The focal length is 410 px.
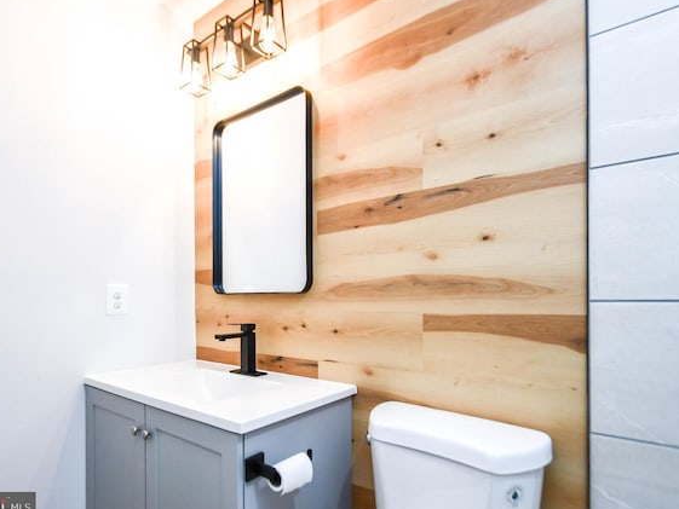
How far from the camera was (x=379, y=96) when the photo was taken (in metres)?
1.24

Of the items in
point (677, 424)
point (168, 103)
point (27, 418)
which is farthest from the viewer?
point (168, 103)

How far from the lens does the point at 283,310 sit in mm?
1464

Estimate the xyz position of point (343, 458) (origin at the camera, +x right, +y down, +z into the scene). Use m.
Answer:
(0.01, 0.59, 1.20)

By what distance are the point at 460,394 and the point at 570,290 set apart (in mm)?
371

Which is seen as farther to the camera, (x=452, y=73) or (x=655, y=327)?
(x=452, y=73)

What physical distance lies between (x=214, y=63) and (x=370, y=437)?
5.09ft

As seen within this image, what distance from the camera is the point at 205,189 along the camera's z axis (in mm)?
1756

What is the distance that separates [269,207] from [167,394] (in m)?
0.69

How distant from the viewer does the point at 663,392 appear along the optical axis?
794 millimetres

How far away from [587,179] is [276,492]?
1.02 metres

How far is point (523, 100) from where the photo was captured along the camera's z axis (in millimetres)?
991

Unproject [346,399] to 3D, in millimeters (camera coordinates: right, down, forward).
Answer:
(21, 432, 1230)

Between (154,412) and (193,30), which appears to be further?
(193,30)

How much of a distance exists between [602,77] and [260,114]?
1.09 meters

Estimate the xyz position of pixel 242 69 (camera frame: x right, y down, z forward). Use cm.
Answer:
(-36, -69, 155)

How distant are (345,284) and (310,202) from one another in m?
0.30

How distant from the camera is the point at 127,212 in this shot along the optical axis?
1.59 m

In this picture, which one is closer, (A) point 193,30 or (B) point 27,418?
(B) point 27,418

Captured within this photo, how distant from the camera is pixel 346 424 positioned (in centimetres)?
122

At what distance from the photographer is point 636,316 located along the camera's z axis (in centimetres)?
82

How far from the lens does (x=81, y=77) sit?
1476mm

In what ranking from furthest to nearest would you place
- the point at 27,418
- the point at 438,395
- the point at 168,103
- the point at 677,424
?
1. the point at 168,103
2. the point at 27,418
3. the point at 438,395
4. the point at 677,424
